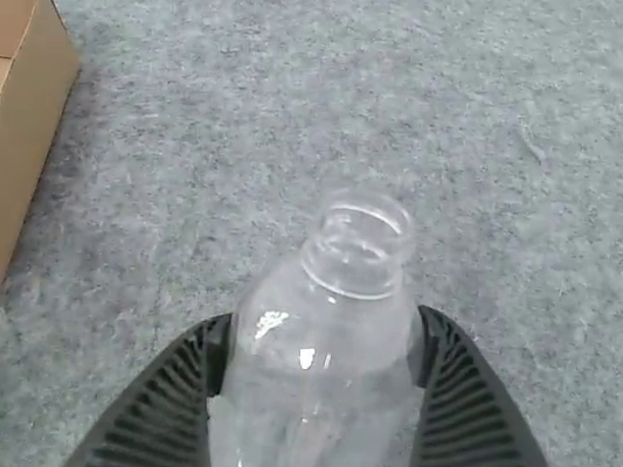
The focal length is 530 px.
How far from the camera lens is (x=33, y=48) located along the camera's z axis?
0.910 ft

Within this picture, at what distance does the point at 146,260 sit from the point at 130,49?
171mm

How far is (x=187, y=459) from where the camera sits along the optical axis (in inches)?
3.44

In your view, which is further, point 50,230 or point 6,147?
point 50,230

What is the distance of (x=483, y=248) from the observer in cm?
29.7

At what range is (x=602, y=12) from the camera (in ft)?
1.396

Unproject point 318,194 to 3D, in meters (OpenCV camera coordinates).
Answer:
(0.004, -0.023, 0.313)

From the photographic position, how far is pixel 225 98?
1.150 feet

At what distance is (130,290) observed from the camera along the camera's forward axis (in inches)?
10.59

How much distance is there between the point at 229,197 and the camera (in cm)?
30.6

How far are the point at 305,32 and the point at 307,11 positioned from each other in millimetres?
26

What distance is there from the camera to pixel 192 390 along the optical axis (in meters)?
0.104

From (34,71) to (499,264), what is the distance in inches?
10.44

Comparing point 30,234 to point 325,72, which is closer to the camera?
point 30,234

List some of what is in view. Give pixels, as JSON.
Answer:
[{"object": "open-necked bottle", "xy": [325, 299]}]

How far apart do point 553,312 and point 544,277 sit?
0.070 feet

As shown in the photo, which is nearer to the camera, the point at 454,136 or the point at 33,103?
the point at 33,103

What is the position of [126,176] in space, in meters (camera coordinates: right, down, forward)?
(-0.106, -0.032, 0.310)
